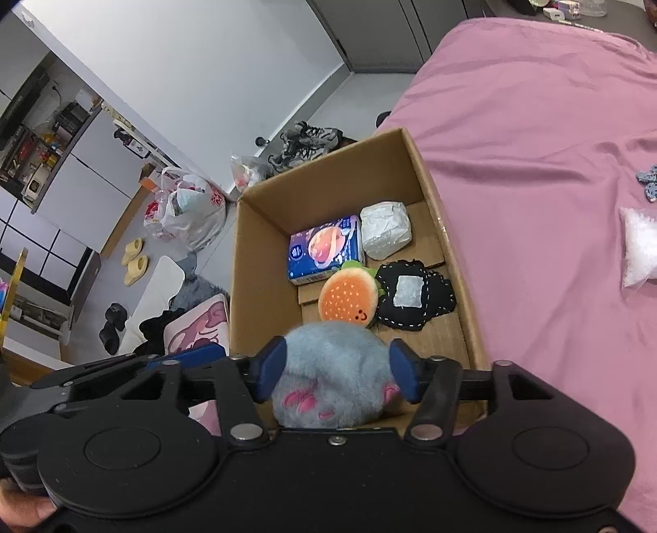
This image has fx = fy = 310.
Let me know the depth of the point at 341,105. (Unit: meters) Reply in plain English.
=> The camera is separated from the point at 341,105 by 1.271 m.
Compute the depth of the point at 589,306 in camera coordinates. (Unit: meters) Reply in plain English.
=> The camera sees the point at 589,306 at a depth of 0.175 m.
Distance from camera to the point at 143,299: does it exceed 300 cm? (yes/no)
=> No
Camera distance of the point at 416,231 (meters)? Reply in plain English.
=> The camera sees the point at 416,231 at a depth of 0.268 m.
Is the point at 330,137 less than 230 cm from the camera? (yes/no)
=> Yes
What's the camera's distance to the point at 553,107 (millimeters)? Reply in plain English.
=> The distance between the lens and the point at 553,107 is 248 mm.
